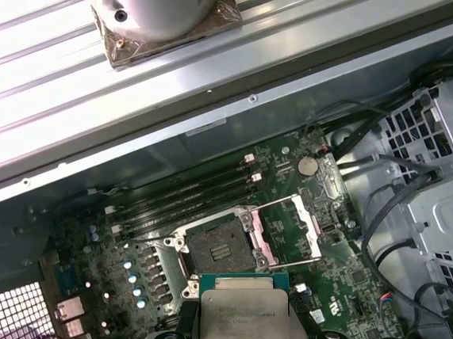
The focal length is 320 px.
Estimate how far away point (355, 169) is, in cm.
33.9
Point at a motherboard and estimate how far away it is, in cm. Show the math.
Position in the image: (109, 276)
Opposite edges: (58, 323), (360, 231)
Span in the image = √((360 - 58)² + (323 - 231)²) = 316 px
True span ≈ 30.4 cm
Depth = focal length × true span / span in the image = 320 × 30.4 / 316 = 30.8 cm
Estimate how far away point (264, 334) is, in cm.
15.2
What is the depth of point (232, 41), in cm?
35.9
